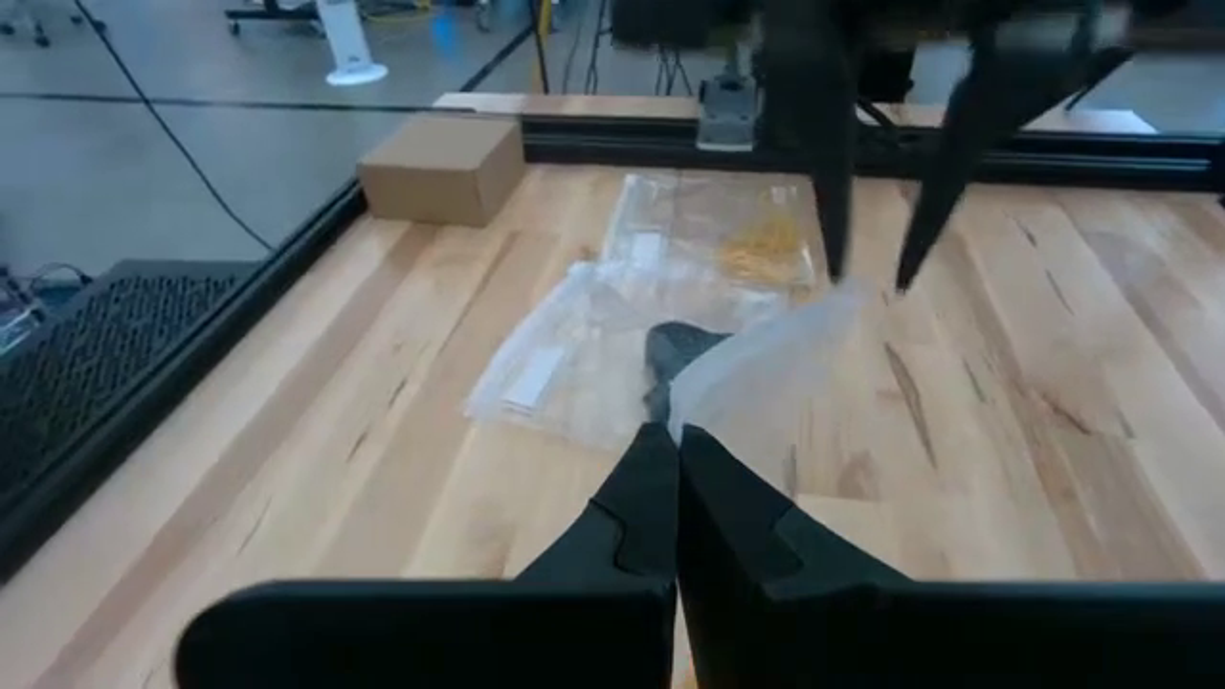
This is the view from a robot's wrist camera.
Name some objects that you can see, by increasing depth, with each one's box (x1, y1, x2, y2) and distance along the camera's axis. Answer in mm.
brown cardboard box: [358, 115, 524, 226]; 488 mm
black perforated box: [0, 260, 255, 580]; 609 mm
white stand: [316, 0, 389, 86]; 3128 mm

